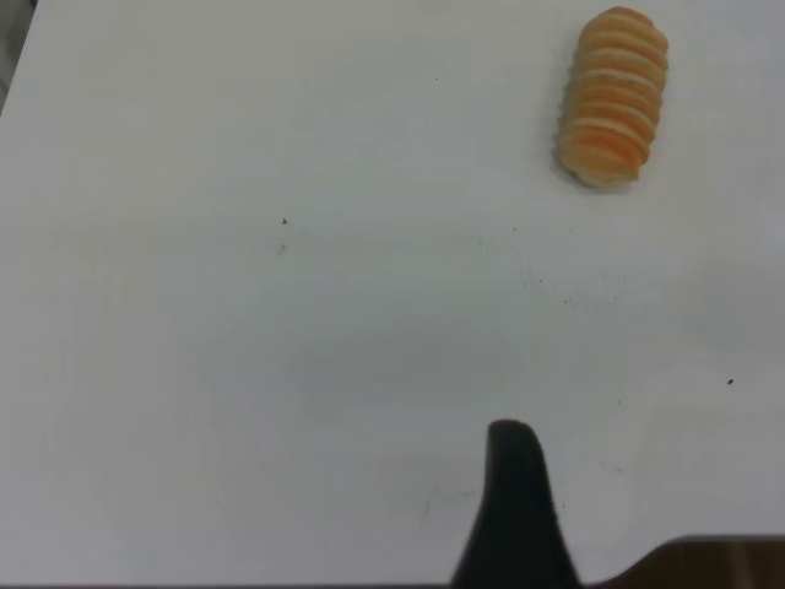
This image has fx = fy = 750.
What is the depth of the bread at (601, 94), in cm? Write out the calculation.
Actual size ~ 6.3 cm
Endpoints: (568, 88), (659, 107)
Size in pixels = sqrt((659 - 568)**2 + (107 - 88)**2) = 93 px
Depth = focal length * actual size / size in pixels = 750 * 6.3 / 93 = 50.8 cm
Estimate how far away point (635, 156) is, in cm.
48.7
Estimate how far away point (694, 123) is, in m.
0.54
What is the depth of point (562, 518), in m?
0.41
